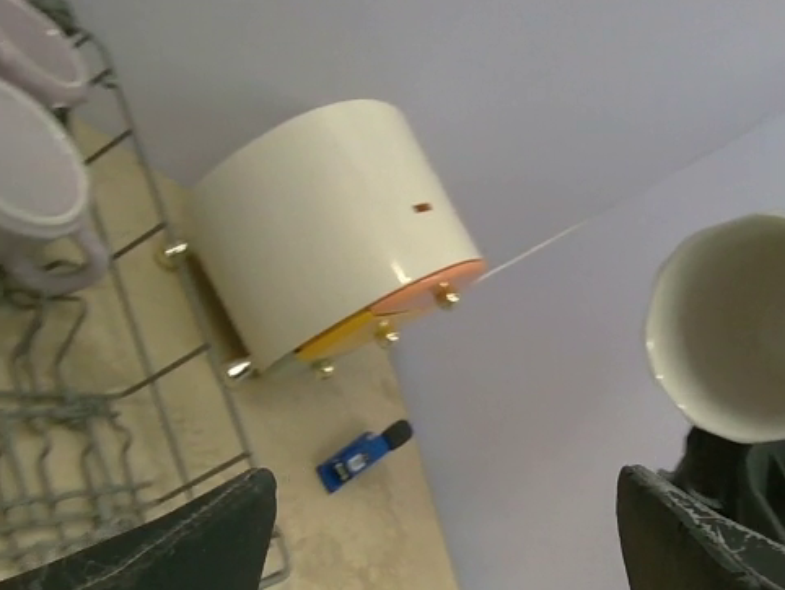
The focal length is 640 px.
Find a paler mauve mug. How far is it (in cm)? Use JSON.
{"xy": [21, 189], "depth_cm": 35.6}
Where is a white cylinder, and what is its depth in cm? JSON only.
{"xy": [329, 214], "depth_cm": 51.4}
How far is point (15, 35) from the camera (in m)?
0.403
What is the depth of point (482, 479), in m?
0.909
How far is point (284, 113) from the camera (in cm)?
64.5
